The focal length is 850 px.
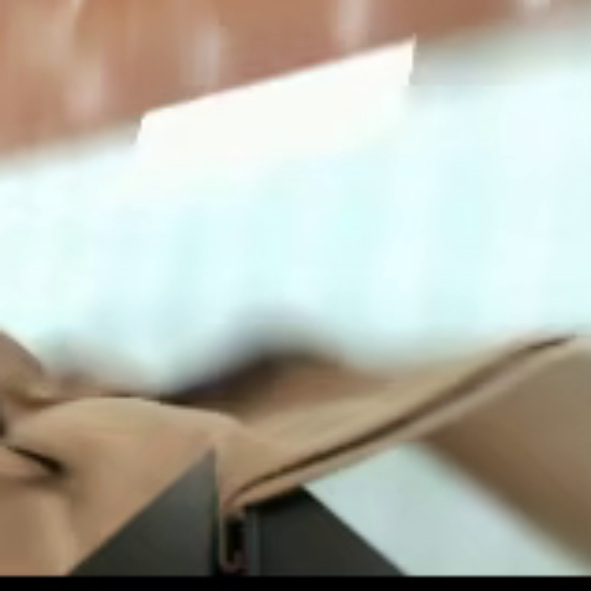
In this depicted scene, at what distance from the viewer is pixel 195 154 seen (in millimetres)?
706

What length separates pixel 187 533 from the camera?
0.145m

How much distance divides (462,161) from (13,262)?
446mm

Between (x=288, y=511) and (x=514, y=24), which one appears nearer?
(x=288, y=511)

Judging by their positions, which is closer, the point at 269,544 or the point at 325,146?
the point at 269,544

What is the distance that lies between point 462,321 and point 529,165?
103 mm

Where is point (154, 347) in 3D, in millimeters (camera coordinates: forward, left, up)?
(660, 110, -41)

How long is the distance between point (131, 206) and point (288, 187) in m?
0.163

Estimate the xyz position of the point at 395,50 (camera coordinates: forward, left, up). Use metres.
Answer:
(0.625, -0.072, 0.177)

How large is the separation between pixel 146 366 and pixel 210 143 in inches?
7.54

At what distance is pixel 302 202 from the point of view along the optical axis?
0.627m

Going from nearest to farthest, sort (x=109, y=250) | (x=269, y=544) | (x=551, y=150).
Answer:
1. (x=269, y=544)
2. (x=551, y=150)
3. (x=109, y=250)

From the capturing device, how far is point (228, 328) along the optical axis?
24.71 inches

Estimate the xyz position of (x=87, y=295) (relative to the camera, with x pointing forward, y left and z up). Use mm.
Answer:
(721, 179, 0)

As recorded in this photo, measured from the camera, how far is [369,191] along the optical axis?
595mm

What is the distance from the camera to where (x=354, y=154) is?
60.9 cm

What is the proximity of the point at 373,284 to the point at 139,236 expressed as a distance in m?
0.231

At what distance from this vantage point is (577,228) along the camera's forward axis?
0.509 meters

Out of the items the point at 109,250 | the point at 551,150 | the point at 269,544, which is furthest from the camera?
the point at 109,250

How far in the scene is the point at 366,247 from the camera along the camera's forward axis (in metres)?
0.588

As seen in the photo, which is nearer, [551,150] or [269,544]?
[269,544]

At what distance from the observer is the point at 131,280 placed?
0.698 m
